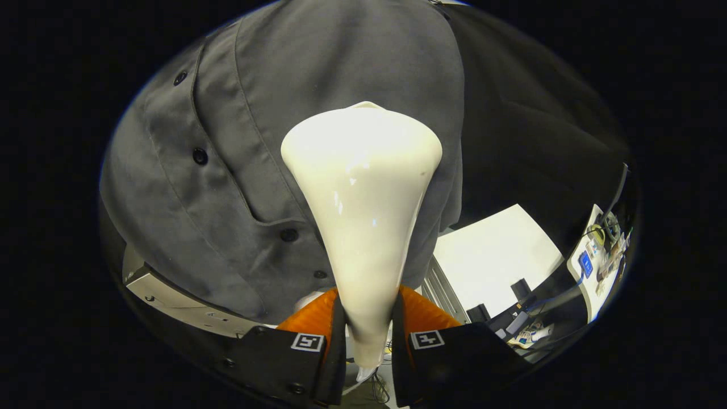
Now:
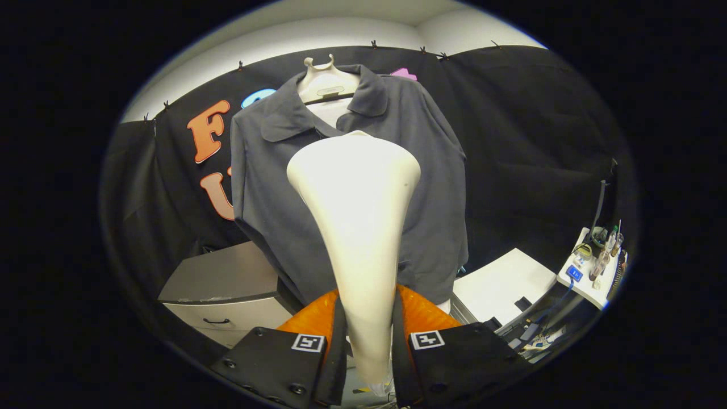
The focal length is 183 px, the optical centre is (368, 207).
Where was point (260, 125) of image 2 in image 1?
out of view
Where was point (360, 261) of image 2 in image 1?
moved
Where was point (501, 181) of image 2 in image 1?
[506, 119]
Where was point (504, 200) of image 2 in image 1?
[508, 143]
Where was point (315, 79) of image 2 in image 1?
out of view
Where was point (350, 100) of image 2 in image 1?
out of view
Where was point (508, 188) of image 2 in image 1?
[515, 129]
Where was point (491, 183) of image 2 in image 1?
[493, 120]
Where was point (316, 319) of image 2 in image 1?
on the gripper
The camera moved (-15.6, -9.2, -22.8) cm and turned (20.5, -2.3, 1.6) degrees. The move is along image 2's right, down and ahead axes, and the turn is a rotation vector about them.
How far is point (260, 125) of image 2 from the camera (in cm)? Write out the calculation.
Match in image 1: out of view, so can't triangulate
Depth by eye: about 25.2 cm
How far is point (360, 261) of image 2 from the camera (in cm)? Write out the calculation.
Match in image 1: it moved, so can't triangulate
Depth by eye: about 10.4 cm
